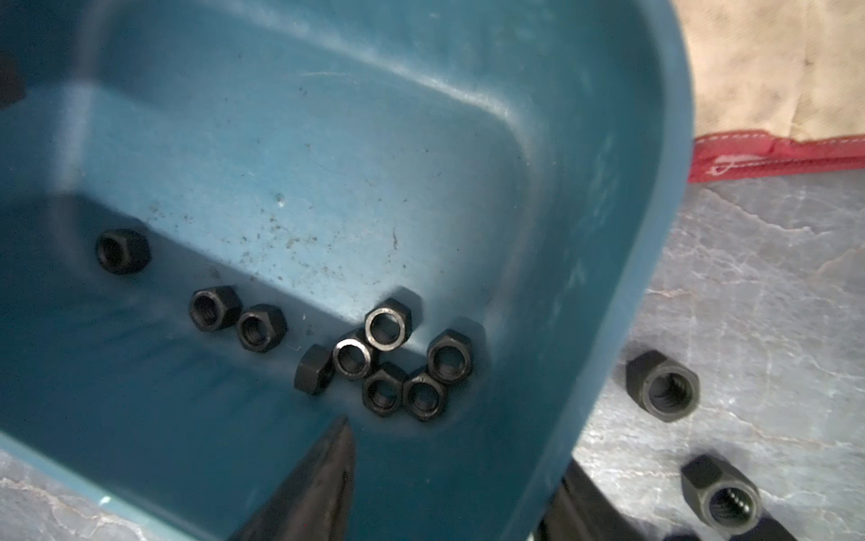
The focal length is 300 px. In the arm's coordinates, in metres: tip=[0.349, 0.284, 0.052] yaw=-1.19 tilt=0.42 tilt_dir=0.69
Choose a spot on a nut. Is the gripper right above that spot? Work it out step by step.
Nut: at (722, 494)
Going straight down, the gripper lands at: (444, 393)
Gap right in the picture ≈ 0.109 m
Gap up in the picture ≈ -0.034 m
Picture right, in the arm's axes = (cos(yaw), sin(yaw)) = (cos(-1.19), sin(-1.19)) = (0.372, -0.928)
Picture up, in the arm's axes = (-sin(yaw), cos(yaw)) = (0.928, 0.372)
Move = gap right × picture right + gap up × picture up = 0.109 × (0.372, -0.928) + (-0.034) × (0.928, 0.372) = (0.009, -0.114) m
Target = tip + move = (0.349, 0.284) + (0.009, -0.114) = (0.358, 0.170) m
Distance to move = √(0.009² + (-0.114)²) = 0.114 m
Lined up (within 0.02 m)? 0.114 ≥ 0.02, so no
